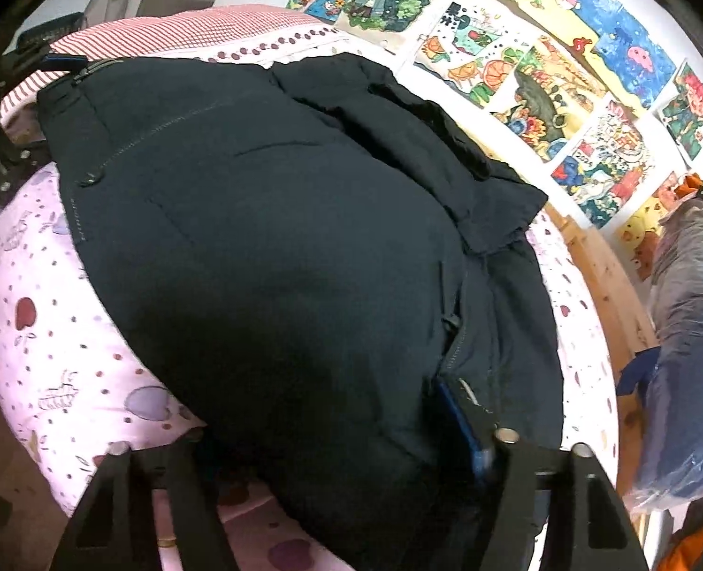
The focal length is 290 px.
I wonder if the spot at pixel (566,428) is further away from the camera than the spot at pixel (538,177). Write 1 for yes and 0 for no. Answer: 0
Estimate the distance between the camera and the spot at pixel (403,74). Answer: I'd estimate 745 millimeters.
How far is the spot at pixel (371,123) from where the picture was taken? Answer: About 293 millimeters from the camera.
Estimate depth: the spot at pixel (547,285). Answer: It's 281 millimeters away.
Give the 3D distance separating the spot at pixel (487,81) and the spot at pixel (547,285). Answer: Around 742 millimeters, point to point.
